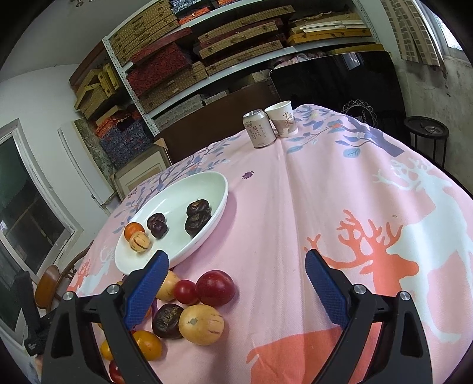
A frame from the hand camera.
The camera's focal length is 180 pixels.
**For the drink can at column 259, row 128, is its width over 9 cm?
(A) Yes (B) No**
(B)

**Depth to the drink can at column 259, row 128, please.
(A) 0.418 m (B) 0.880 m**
(A)

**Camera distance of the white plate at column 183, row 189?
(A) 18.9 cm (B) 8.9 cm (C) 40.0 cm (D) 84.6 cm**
(C)

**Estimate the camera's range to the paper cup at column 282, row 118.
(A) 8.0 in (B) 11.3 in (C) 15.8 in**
(C)

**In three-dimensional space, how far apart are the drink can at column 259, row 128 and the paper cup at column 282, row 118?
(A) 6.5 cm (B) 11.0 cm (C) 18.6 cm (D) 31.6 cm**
(A)

